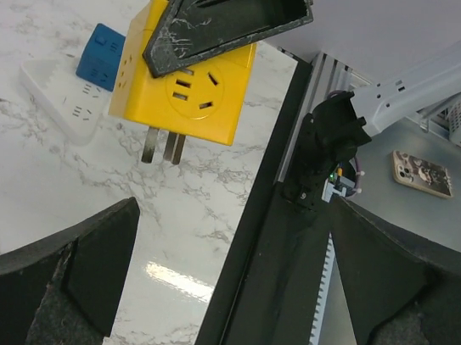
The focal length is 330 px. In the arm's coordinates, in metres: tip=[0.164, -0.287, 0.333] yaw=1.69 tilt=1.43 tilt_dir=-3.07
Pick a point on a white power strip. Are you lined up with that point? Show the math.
White power strip: pixel (75, 102)
Where the gripper would land if lowered vertically: (155, 306)
Gap right in the picture ≈ -0.144 m
Gap up in the picture ≈ 0.249 m
Picture right, in the arm's axes = (cos(yaw), sin(yaw)) = (cos(1.69), sin(1.69)) = (-0.119, 0.993)
Picture up, in the arm's axes = (-sin(yaw), cos(yaw)) = (-0.993, -0.119)
Move = gap right × picture right + gap up × picture up = -0.144 × (-0.119, 0.993) + 0.249 × (-0.993, -0.119) = (-0.230, -0.173) m
New position = tip + move = (0.164, -0.287) + (-0.230, -0.173) = (-0.066, -0.460) m
Length of the move = √((-0.230)² + (-0.173)²) = 0.288 m
Lined up (within 0.02 m)? 0.288 ≥ 0.02, so no
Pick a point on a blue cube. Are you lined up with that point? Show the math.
Blue cube: pixel (99, 61)
Where the gripper would land if lowered vertically: (155, 306)
Gap right in the picture ≈ -0.118 m
Gap up in the picture ≈ 0.286 m
Picture right, in the arm's axes = (cos(yaw), sin(yaw)) = (cos(1.69), sin(1.69)) = (-0.119, 0.993)
Picture up, in the arm's axes = (-sin(yaw), cos(yaw)) = (-0.993, -0.119)
Move = gap right × picture right + gap up × picture up = -0.118 × (-0.119, 0.993) + 0.286 × (-0.993, -0.119) = (-0.270, -0.151) m
New position = tip + move = (0.164, -0.287) + (-0.270, -0.151) = (-0.106, -0.438) m
Length of the move = √((-0.270)² + (-0.151)²) = 0.309 m
Lined up (within 0.02 m)? 0.309 ≥ 0.02, so no
